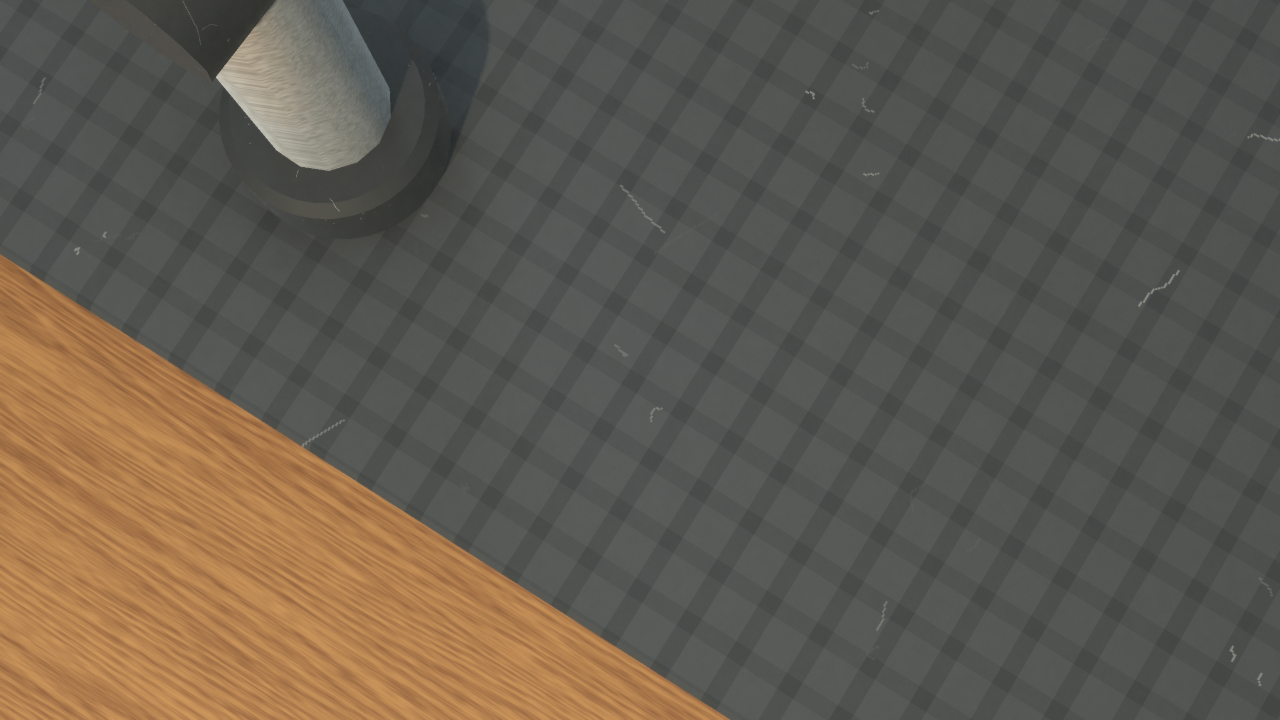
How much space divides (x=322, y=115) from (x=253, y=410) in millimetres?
118

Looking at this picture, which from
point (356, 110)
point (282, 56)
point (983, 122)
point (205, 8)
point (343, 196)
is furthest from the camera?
point (983, 122)

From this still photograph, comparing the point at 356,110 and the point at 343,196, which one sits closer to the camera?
the point at 356,110

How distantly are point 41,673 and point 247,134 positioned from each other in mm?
739

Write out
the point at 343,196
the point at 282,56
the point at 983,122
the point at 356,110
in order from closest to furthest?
the point at 282,56, the point at 356,110, the point at 343,196, the point at 983,122

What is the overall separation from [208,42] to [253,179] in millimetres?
158

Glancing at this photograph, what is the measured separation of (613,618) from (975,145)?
19.4 cm

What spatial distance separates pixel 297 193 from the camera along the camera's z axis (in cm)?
52.6

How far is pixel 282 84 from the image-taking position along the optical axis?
0.448 m

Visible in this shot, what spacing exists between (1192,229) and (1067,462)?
88 mm

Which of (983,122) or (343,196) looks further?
(983,122)

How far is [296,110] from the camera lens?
1.539ft

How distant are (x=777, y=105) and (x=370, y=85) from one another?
0.141 meters

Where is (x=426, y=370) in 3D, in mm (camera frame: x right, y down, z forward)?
(-69, 3, 552)

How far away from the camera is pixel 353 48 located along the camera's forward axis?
46.9cm

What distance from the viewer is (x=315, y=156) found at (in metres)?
0.511

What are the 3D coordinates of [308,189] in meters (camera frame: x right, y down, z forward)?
(-0.103, -0.053, 0.526)

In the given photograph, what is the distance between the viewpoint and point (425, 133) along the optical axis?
529 mm

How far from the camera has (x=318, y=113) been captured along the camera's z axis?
476 mm

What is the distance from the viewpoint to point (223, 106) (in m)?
0.533

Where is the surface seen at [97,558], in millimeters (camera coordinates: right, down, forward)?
(-371, 136, 1162)

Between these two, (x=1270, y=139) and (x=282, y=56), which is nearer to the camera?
(x=282, y=56)

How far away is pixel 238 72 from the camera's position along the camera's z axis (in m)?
0.437
